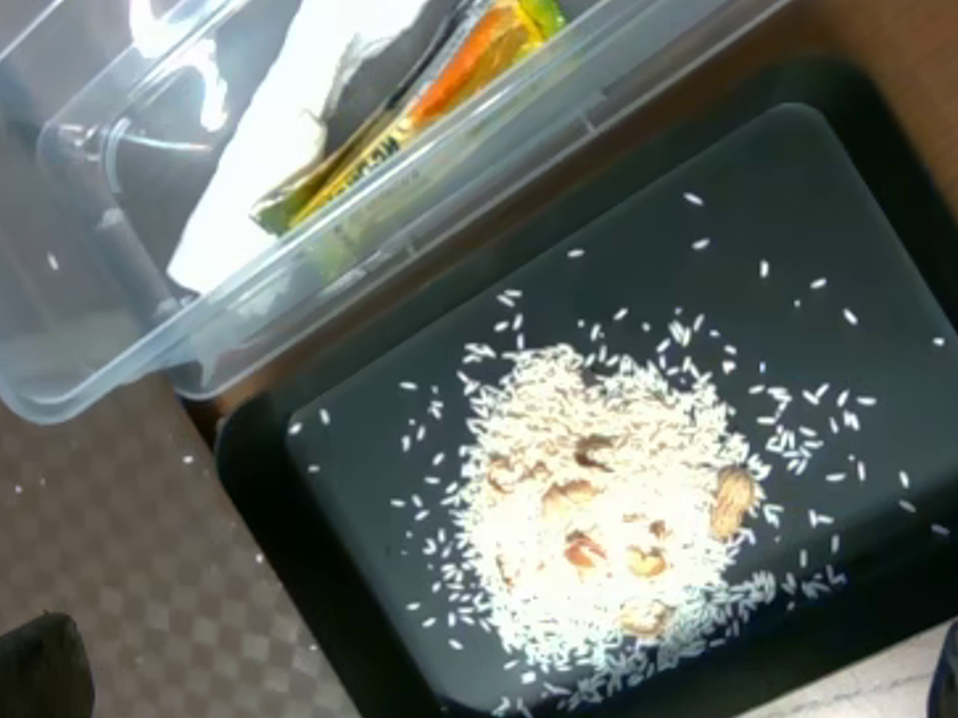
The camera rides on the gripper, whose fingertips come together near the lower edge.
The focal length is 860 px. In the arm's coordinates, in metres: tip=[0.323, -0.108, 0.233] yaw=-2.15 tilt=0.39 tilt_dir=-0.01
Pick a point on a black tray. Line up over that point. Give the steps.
Black tray: pixel (785, 178)
Spot straight below the gripper: (641, 413)
Error right in the image ≈ 0.049 m
Error up in the image ≈ 0.087 m
Image right, in the arm's axes = (cos(yaw), sin(yaw)) = (cos(-2.15), sin(-2.15)) = (-0.547, -0.837)
Image up, in the arm's axes = (-sin(yaw), cos(yaw)) = (0.837, -0.547)
Move = error right × image right + error up × image up = 0.049 × (-0.547, -0.837) + 0.087 × (0.837, -0.547) = (0.046, -0.089) m
New position = tip + move = (0.323, -0.108) + (0.046, -0.089) = (0.369, -0.197) m
Length of the move = √(0.046² + (-0.089)²) = 0.100 m
Lined up already (within 0.02 m)? 0.100 ≥ 0.02, so no
